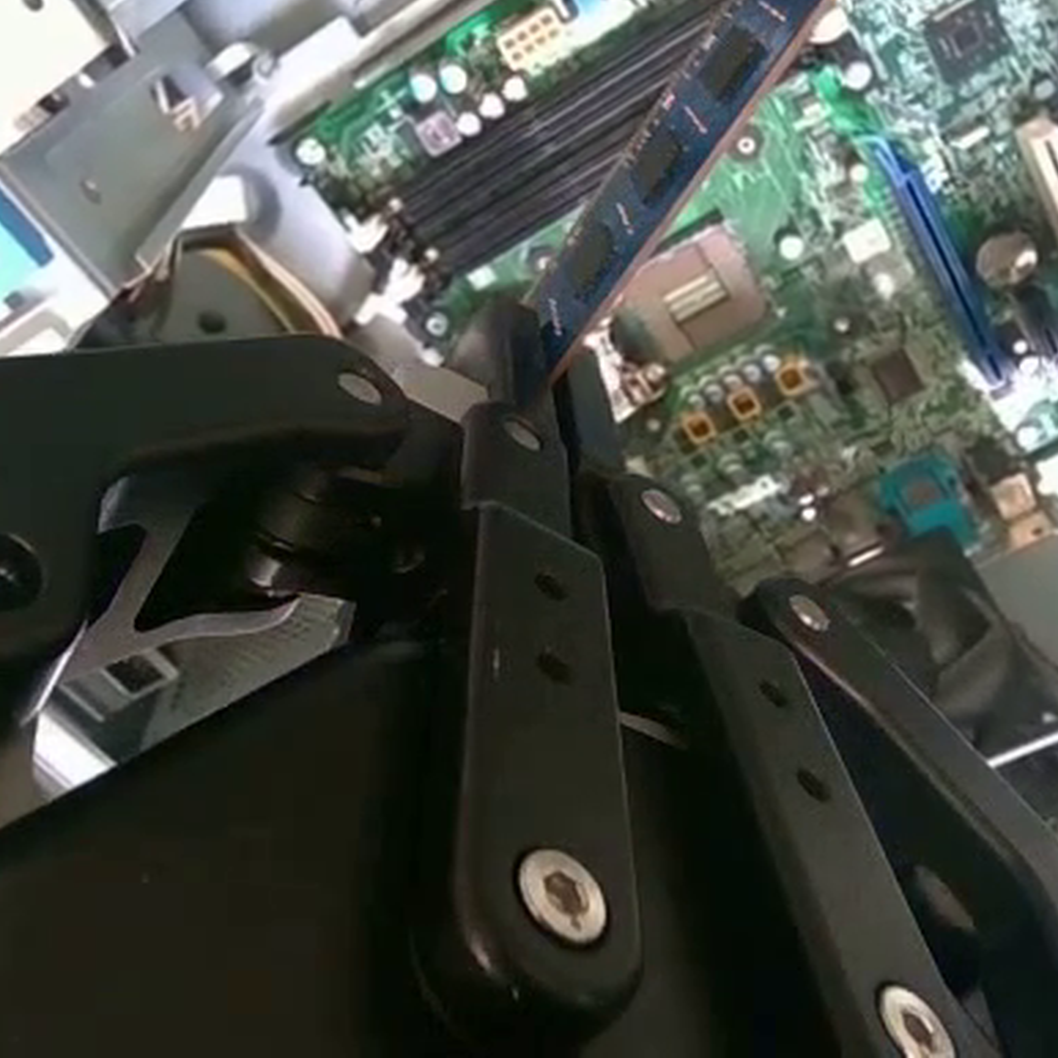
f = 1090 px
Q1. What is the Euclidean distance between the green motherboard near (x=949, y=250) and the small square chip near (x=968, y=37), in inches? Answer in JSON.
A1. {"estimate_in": 2.6}

